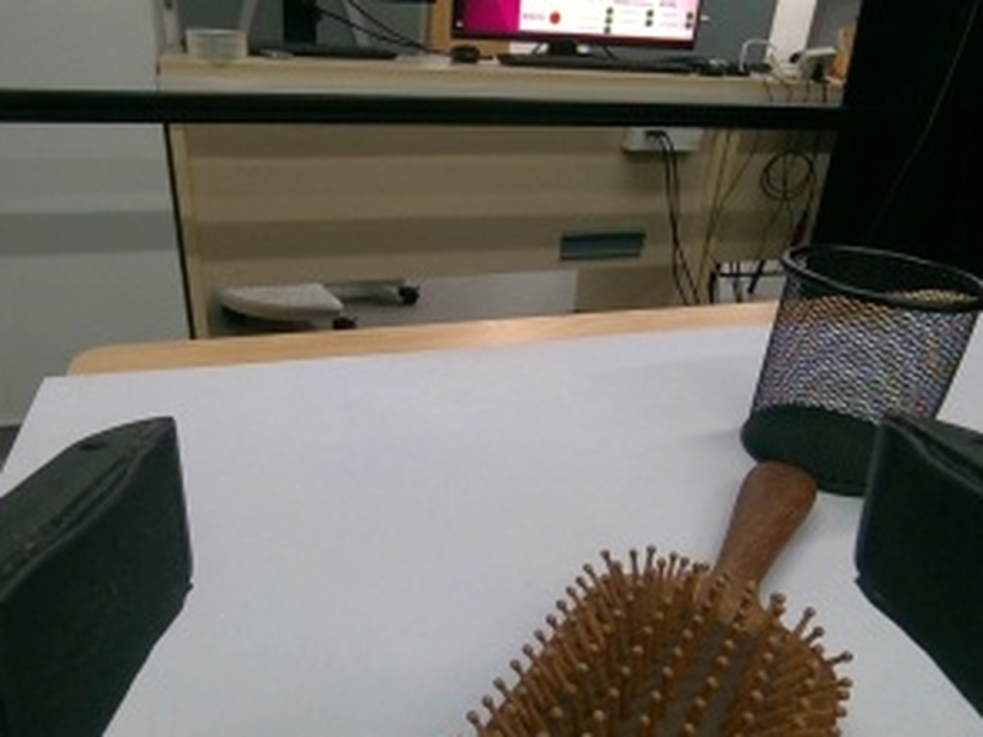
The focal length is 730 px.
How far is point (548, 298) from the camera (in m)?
2.24
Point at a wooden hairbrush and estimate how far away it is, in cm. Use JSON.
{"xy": [674, 698], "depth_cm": 20.0}
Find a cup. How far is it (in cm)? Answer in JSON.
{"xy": [874, 318], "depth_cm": 30.9}
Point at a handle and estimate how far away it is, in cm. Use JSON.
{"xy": [768, 515], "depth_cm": 29.4}
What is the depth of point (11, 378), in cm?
137.2
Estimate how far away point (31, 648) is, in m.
0.06
